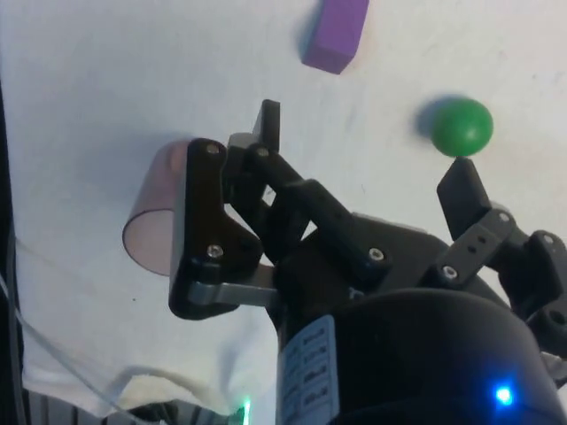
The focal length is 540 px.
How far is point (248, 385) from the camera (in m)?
0.672
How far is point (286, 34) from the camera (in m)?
0.383
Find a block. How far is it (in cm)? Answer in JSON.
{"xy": [333, 46], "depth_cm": 35.7}
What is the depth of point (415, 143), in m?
0.439
